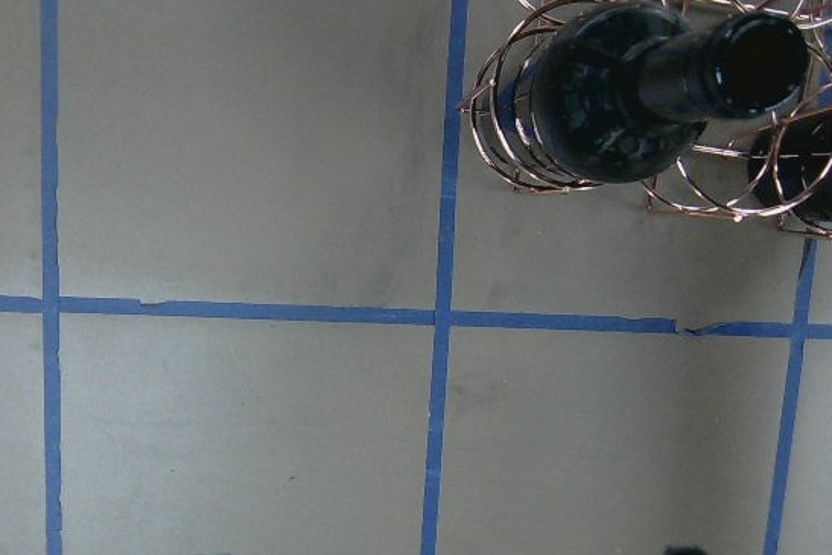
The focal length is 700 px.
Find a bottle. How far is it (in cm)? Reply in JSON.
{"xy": [616, 95], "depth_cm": 25.7}
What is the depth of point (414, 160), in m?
0.434
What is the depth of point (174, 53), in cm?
41.7
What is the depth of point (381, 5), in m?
0.420
